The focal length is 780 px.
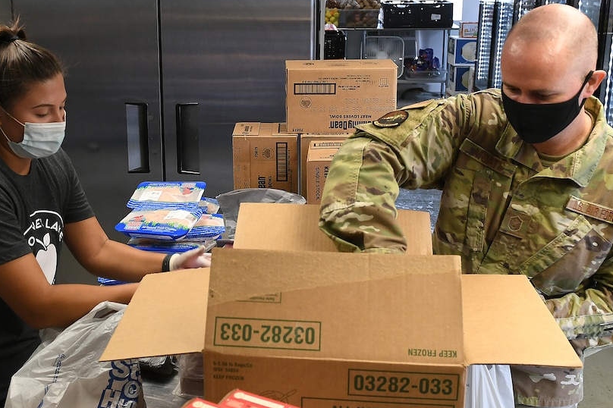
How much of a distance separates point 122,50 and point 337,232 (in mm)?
2811

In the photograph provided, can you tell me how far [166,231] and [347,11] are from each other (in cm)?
629

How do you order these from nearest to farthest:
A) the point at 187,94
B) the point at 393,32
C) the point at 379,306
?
the point at 379,306 → the point at 187,94 → the point at 393,32

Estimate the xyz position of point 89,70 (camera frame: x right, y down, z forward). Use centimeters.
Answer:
(-113, -69, 402)

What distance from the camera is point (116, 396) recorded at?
4.60 ft

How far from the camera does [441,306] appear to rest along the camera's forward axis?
44.4 inches

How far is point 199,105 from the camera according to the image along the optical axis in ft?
13.3

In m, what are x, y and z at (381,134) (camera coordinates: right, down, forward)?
(0.18, -0.17, 1.90)

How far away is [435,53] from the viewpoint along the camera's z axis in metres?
10.2

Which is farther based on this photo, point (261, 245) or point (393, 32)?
point (393, 32)

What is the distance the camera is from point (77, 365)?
148 centimetres

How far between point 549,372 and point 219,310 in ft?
2.97

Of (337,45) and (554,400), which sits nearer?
(554,400)

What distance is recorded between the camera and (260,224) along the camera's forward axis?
1.52 m

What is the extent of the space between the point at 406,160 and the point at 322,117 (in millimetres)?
979

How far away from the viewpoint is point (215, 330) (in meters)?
1.14

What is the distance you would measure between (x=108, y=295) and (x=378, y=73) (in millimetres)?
1469

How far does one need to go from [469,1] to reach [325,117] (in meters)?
8.70

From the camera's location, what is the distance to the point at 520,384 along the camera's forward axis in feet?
5.68

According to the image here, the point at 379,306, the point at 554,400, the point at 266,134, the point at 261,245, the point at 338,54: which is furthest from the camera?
the point at 338,54

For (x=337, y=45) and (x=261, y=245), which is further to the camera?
(x=337, y=45)

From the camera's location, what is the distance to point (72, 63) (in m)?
4.01

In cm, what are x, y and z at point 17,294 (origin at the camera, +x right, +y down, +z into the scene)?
(-61, 19, 159)
